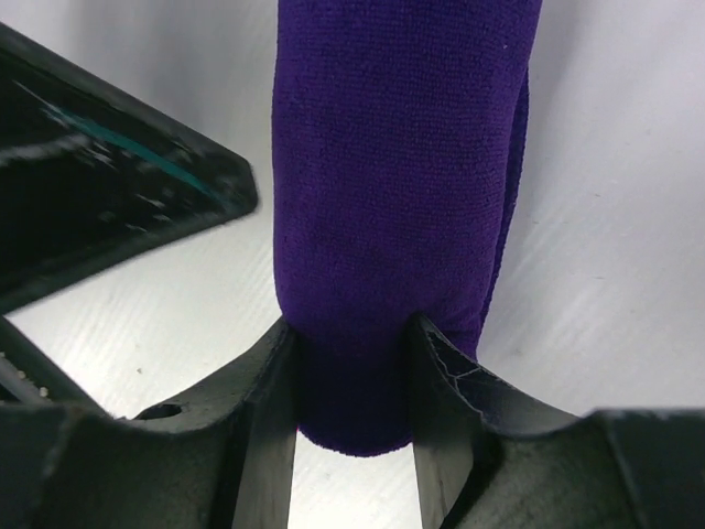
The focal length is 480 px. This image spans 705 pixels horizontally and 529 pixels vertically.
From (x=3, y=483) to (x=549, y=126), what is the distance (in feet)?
0.515

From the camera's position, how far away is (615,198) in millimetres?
147

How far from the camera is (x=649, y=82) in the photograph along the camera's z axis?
0.139 m

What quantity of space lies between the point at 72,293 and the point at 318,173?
0.559ft

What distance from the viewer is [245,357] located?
0.104 metres

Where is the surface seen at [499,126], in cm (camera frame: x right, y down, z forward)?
(3.6, -3.3, 11.5)

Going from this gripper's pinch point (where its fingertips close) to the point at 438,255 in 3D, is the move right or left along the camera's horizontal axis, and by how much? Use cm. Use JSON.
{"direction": "right", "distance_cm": 2.2}

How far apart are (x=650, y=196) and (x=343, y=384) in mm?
109

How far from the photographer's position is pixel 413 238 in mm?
117

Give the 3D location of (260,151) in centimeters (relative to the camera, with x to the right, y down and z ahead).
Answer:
(-3.5, -4.3, 18.2)

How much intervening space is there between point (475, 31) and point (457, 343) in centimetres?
8.1

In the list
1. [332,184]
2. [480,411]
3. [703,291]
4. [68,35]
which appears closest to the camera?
[480,411]

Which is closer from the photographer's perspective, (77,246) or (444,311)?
(77,246)

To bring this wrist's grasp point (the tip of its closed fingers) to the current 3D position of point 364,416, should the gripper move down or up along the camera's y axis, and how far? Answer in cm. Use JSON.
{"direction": "down", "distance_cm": 2.5}

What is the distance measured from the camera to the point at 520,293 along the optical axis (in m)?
0.161

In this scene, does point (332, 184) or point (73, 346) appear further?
point (73, 346)

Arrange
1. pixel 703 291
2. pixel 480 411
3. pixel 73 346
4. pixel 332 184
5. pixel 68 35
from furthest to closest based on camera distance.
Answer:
pixel 73 346
pixel 68 35
pixel 703 291
pixel 332 184
pixel 480 411

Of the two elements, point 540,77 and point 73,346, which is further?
point 73,346

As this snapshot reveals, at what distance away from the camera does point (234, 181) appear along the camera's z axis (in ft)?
0.328

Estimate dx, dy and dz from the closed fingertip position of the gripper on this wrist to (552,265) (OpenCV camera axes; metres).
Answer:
(0.066, -0.017, 0.007)

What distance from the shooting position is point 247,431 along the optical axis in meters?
0.071

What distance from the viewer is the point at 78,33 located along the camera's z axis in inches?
7.81

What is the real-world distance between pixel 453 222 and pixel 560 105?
64mm

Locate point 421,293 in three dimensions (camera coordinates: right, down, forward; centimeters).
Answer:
(1.8, 0.8, 12.3)

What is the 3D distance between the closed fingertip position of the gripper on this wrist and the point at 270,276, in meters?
0.053

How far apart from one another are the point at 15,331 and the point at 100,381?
2.30 inches

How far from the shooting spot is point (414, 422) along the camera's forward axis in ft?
0.390
